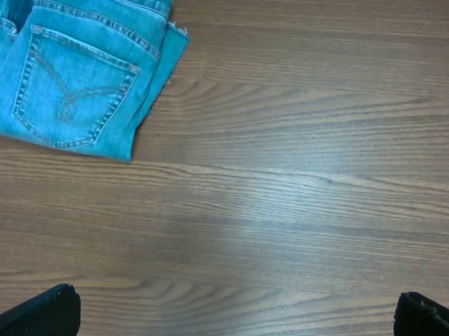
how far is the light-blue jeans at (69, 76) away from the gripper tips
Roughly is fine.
0.42 m
